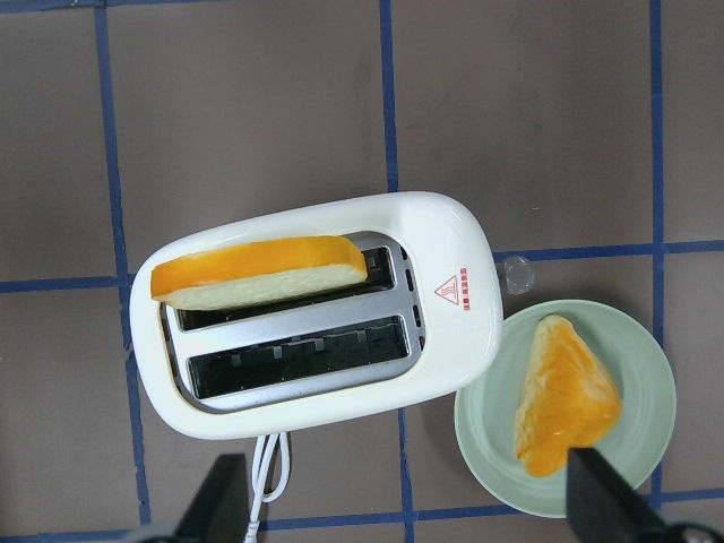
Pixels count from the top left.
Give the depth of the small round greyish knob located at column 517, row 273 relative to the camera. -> 47.2 cm from the camera.
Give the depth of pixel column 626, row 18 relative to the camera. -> 46.1 cm from the camera.
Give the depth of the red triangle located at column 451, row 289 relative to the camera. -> 30.9 cm from the camera.
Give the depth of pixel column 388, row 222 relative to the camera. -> 30.8 cm from the camera.
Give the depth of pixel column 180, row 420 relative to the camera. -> 30.7 cm from the camera.
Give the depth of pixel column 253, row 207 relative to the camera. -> 46.4 cm from the camera.
